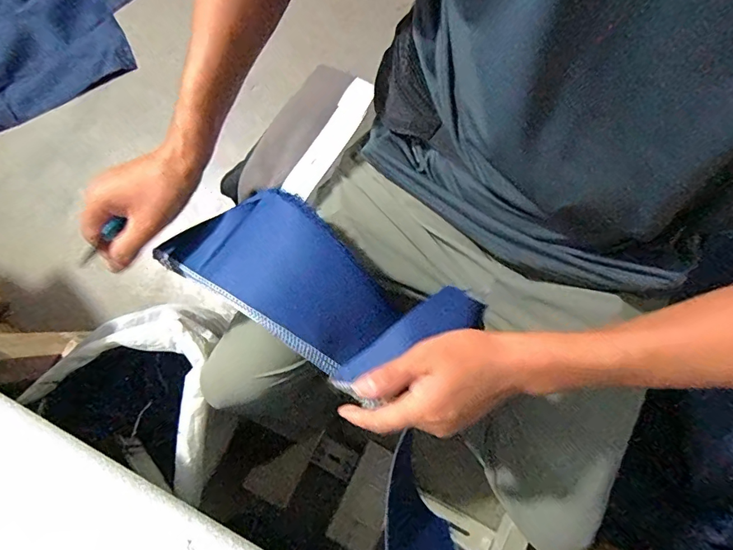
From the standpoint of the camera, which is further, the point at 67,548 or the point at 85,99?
the point at 85,99

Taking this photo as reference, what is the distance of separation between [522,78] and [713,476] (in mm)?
950

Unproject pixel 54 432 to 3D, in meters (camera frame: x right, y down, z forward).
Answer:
(-0.273, 0.137, 0.383)

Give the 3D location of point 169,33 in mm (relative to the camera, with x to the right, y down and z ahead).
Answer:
(-559, -686, 1245)

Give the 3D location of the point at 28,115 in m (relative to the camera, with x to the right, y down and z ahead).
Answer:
(-0.935, -0.443, 1.211)

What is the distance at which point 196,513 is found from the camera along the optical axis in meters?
0.370

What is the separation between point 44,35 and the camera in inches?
47.46

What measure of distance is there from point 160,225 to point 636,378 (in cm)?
43.6

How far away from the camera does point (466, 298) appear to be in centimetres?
41.2

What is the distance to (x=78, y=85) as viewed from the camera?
123.4 cm

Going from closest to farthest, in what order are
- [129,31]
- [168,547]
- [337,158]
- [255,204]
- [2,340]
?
[168,547] → [255,204] → [337,158] → [2,340] → [129,31]

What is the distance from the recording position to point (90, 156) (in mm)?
1214

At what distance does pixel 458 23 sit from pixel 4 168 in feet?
4.313

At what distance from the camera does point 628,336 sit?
345mm

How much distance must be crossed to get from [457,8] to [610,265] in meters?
0.273

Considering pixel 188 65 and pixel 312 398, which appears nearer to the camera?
pixel 188 65

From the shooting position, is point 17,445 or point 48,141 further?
point 48,141

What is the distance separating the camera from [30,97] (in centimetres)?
119.8

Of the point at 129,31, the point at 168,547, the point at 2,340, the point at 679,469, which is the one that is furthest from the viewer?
the point at 129,31

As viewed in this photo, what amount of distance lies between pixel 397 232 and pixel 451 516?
78.3cm

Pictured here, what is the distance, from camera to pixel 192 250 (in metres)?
0.441

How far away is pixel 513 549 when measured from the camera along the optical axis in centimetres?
91.4

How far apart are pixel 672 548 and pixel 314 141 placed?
97.5 centimetres
